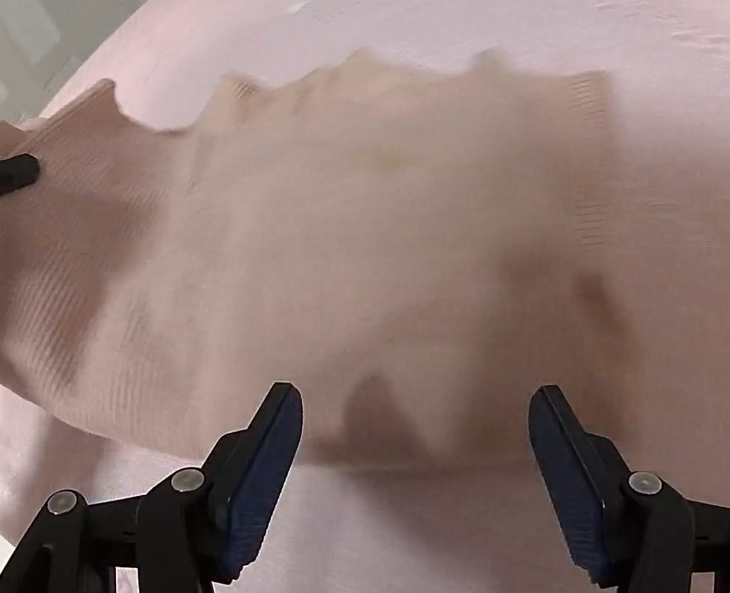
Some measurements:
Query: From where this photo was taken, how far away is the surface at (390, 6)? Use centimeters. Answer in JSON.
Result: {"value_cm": 39.0}
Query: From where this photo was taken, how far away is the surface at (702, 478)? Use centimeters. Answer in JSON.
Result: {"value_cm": 12.1}
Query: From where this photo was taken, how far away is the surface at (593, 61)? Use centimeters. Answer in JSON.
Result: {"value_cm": 25.3}
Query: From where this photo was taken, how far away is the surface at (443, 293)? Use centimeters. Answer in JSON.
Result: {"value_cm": 19.5}
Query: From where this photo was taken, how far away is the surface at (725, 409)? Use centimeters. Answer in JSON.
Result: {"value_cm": 12.9}
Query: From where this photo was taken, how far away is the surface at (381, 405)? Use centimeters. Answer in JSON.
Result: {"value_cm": 18.2}
